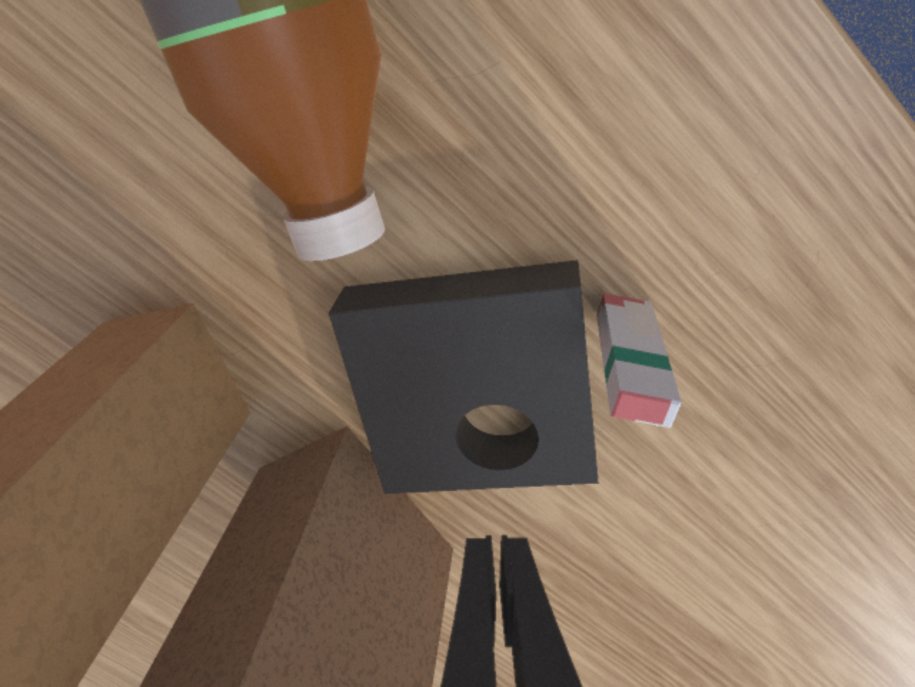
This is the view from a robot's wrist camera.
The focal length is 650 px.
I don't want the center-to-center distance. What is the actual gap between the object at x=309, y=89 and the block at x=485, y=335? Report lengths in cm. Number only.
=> 3
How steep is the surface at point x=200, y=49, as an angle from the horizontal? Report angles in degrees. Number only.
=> 14
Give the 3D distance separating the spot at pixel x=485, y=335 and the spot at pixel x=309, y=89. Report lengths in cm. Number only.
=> 10
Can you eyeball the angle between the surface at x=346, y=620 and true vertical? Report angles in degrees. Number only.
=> 0
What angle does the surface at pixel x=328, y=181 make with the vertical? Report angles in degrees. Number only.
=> 51
